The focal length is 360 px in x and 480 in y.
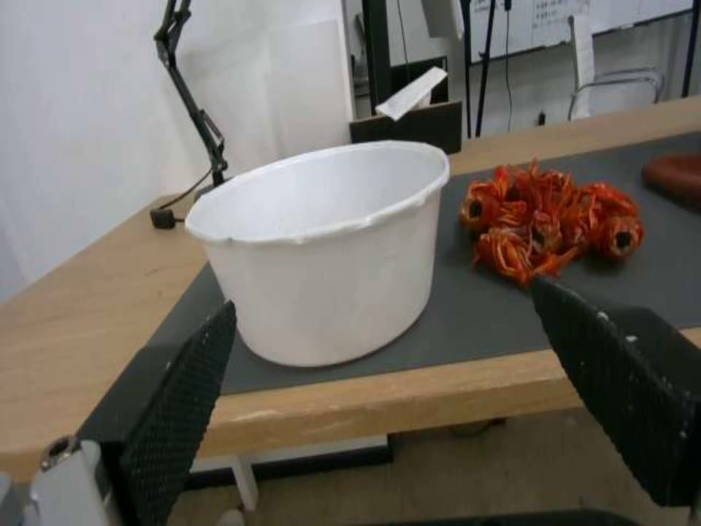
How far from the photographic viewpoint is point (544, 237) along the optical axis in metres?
0.320

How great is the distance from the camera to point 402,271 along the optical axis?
0.259 meters

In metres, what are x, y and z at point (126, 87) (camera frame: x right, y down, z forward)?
(-0.510, -0.303, 0.808)

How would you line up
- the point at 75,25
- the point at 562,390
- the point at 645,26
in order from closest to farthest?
the point at 562,390
the point at 75,25
the point at 645,26

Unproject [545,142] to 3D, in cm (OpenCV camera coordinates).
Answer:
(37.2, -17.4, 67.9)

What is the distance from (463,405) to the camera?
9.55 inches

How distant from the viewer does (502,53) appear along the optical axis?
2651 millimetres

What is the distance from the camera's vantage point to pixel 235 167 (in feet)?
2.839

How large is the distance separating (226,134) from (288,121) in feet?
0.492

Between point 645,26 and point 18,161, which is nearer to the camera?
point 18,161

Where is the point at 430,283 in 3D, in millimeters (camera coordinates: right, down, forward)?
(68, 12, 305)

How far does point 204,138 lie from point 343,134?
305mm

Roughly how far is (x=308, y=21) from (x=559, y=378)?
29.11 inches

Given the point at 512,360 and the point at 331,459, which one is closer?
the point at 512,360

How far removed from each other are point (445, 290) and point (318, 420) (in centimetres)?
14.3

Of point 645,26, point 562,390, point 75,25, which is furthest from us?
point 645,26

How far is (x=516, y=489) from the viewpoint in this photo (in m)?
1.029

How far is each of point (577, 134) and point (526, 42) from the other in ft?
7.666

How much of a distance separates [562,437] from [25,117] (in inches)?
62.92

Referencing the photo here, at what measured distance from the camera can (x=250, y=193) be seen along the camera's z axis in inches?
15.10

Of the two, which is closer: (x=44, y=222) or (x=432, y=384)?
(x=432, y=384)

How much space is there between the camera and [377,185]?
1.325 feet

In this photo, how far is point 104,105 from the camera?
819 millimetres
